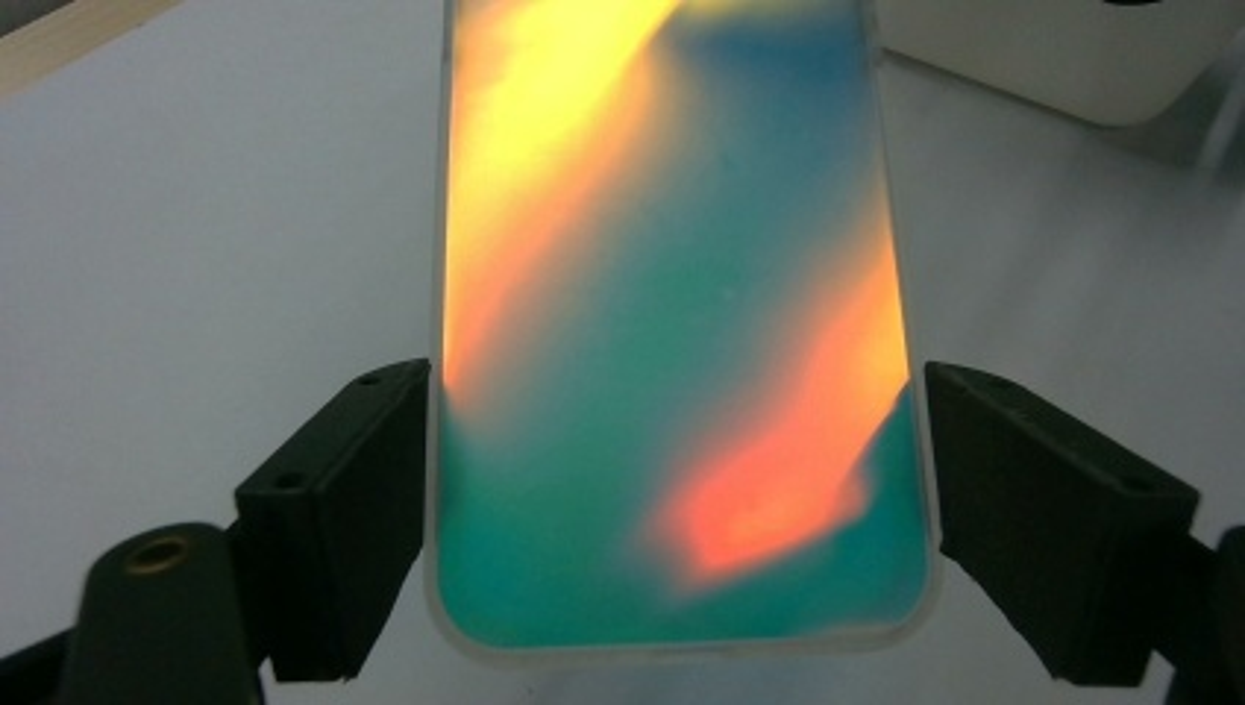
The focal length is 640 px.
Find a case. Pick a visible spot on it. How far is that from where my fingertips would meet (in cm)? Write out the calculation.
Where the fingertips would meet: at (677, 395), depth ~ 11.4 cm
Case: at (676, 321), depth ~ 9.2 cm
Ahead = object depth - fingertip depth = 9.2 - 11.4 = -2.2 cm
Right of the fingertips ~ -0.2 cm
Down from the fingertips ~ -1.2 cm
Distance = sqrt(ahead**2 + right**2 + down**2) = sqrt((-2.2)**2 + (-0.2)**2 + (-1.2)**2) = 2.5 cm
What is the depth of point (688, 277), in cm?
9.3
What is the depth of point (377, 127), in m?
0.27
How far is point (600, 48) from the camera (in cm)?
10.0
